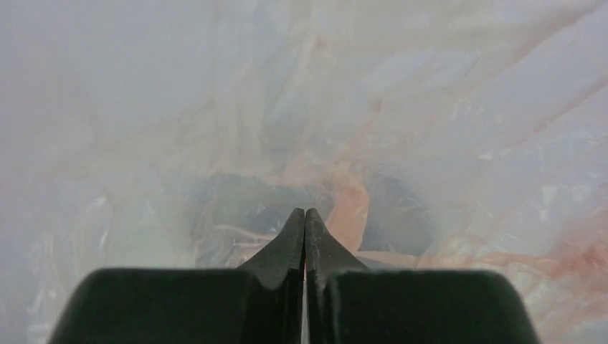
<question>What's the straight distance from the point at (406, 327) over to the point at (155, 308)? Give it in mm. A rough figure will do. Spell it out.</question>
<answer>Twenty-five millimetres</answer>
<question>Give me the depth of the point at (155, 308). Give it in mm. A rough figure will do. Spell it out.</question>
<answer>Thirty-one millimetres</answer>
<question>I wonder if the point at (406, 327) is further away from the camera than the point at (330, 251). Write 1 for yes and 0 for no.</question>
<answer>0</answer>
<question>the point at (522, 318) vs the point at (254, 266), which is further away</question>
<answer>The point at (254, 266)</answer>
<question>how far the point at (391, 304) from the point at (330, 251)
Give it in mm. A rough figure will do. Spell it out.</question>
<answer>Sixty millimetres</answer>
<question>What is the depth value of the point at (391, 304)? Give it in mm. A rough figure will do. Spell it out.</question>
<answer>Thirty-one millimetres</answer>
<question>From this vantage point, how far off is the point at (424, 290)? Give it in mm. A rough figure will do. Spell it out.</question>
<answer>Thirty-two millimetres</answer>
